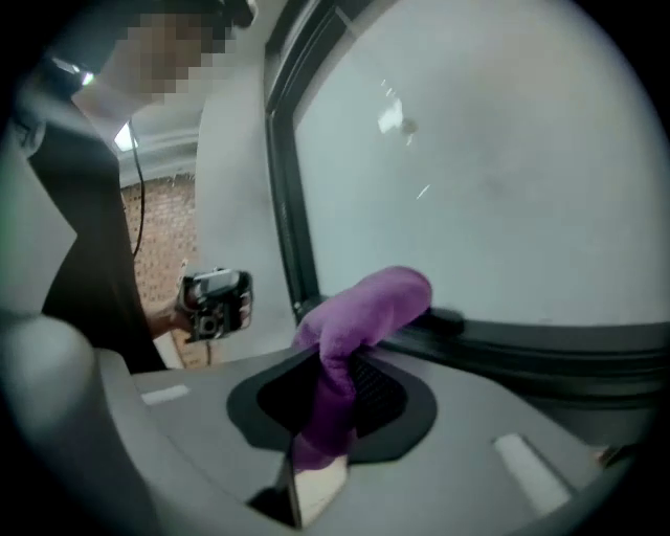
The real-world distance between the spot at x=322, y=155 and the spot at x=342, y=183 is approximately 13.8 cm.
From the viewpoint of this photo, the spot at x=237, y=304 is 20.1 cm away.
The spot at x=298, y=260 lies at a distance from the spot at x=237, y=304 of about 32.1 cm.
From the lens, the spot at x=306, y=157 is about 47.6 cm away.
The spot at x=348, y=235 has a depth from the camera of 37.2 cm.
The camera sees the spot at x=428, y=174 at a depth of 20.4 cm.
In camera coordinates, the spot at x=322, y=155 has a depth of 40.2 cm.
